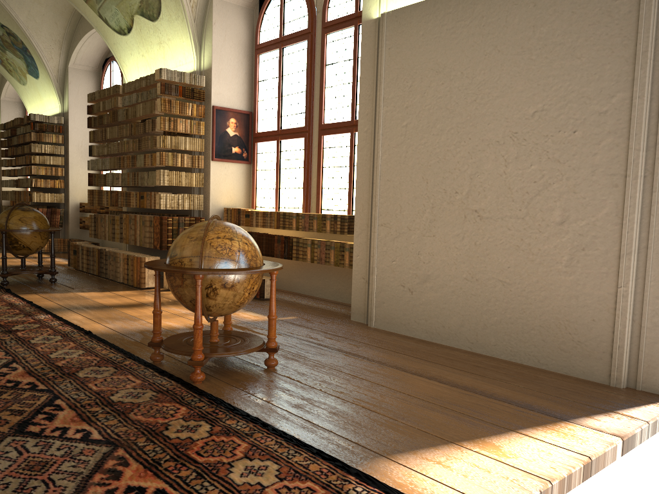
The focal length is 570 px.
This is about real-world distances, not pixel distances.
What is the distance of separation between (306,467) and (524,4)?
493 centimetres

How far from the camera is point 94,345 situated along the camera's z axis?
234 inches

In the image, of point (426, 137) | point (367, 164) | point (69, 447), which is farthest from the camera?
point (367, 164)

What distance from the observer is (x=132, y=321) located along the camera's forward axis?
24.1 feet

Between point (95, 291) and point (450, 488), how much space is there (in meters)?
7.95

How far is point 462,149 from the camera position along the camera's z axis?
6.34 meters

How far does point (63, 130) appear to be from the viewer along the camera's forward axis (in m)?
16.1

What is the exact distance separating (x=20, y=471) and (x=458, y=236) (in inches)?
187

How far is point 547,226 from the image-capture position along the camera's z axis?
5.64 metres

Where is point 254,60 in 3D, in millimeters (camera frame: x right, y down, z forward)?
(-1437, -3790, 10937)

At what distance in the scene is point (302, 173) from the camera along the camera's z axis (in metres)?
9.96

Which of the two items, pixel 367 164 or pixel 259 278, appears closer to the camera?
pixel 259 278

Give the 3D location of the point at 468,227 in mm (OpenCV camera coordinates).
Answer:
(1542, -343, 6313)

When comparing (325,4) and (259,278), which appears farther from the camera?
(325,4)

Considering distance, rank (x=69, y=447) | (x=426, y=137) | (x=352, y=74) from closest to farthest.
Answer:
(x=69, y=447), (x=426, y=137), (x=352, y=74)

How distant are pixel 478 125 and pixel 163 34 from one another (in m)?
7.44

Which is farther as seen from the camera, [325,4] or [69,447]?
[325,4]

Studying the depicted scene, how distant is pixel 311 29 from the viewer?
9.60 metres

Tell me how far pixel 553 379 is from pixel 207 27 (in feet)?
28.1

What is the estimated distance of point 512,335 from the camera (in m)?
5.96

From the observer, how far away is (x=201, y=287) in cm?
496

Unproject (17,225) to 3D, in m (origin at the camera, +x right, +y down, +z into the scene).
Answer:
(-5.43, -0.57, 9.91)

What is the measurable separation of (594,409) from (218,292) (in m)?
3.26
